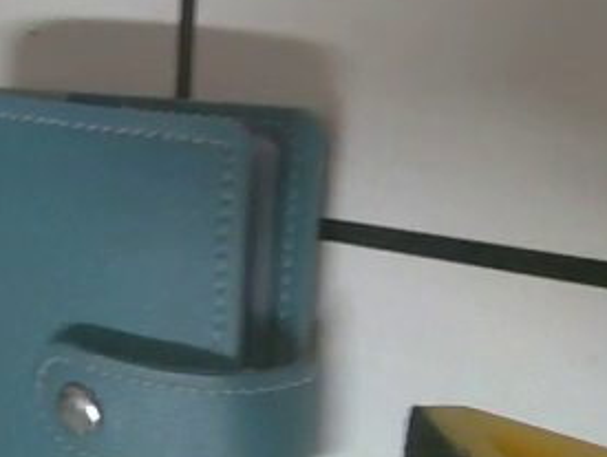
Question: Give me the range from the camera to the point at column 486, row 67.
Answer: Looks like 0.137 metres.

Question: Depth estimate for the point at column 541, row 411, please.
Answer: Approximately 0.141 metres.

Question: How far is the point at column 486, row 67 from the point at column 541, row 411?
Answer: Around 0.053 metres, point to point.

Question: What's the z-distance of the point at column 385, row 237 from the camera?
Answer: It's 0.149 metres away.

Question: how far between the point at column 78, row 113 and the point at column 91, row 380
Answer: Roughly 0.047 metres.

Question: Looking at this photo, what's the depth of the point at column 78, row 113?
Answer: Around 0.150 metres.

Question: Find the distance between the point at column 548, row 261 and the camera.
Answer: 0.138 metres or so.

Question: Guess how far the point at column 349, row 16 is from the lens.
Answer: It's roughly 0.146 metres from the lens.

